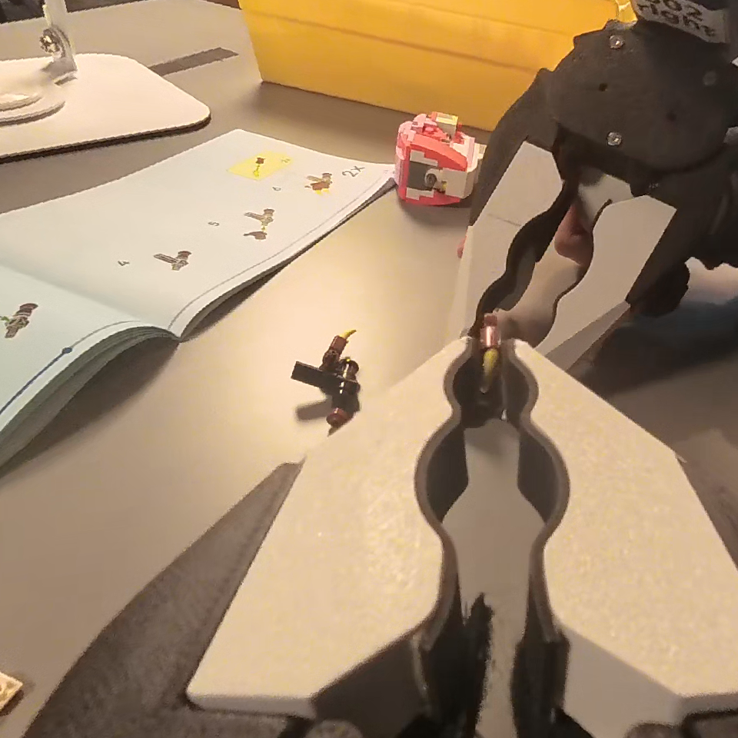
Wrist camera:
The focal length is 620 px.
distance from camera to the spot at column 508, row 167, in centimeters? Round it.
25
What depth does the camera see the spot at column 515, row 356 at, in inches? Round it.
5
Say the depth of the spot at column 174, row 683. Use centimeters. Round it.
7
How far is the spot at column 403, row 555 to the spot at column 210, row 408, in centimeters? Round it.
18
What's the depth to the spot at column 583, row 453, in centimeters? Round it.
9
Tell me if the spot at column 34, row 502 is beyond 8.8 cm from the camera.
yes
